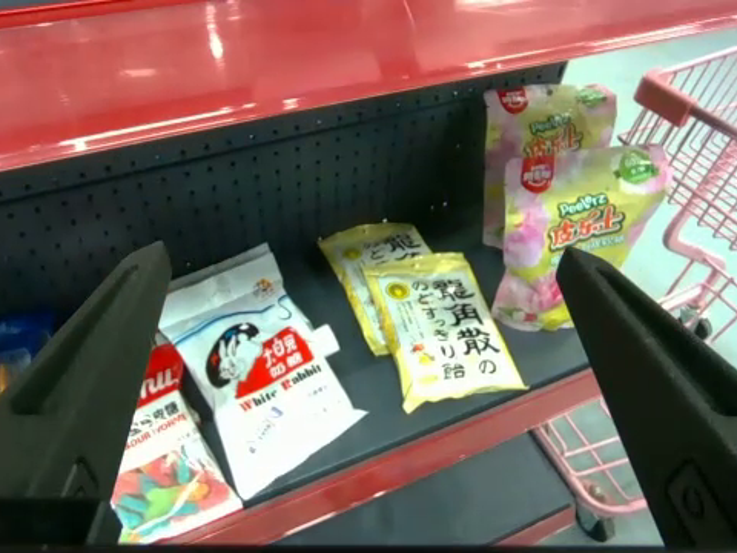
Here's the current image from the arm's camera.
closest to cam between the point at column 186, row 529 and the point at column 317, row 69?
point at column 317, row 69

Determine whether the point at column 734, row 415 or the point at column 11, row 49 is closer to the camera.
point at column 734, row 415

please estimate depth for the point at column 31, row 157
I need it in centimeters. Number only.
14.0

